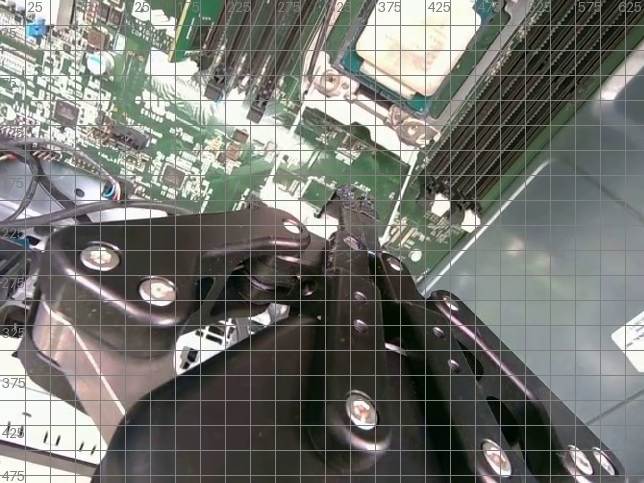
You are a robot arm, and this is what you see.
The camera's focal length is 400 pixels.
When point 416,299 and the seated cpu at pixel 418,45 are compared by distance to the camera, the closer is point 416,299.
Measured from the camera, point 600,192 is seventeen centimetres away.
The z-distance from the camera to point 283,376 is seven centimetres.
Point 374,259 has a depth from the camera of thirteen centimetres.
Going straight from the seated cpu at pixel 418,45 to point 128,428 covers eighteen centimetres.
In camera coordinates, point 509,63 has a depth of eighteen centimetres.
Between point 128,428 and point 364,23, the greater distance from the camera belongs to point 364,23.
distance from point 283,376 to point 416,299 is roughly six centimetres
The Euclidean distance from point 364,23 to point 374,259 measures eleven centimetres.
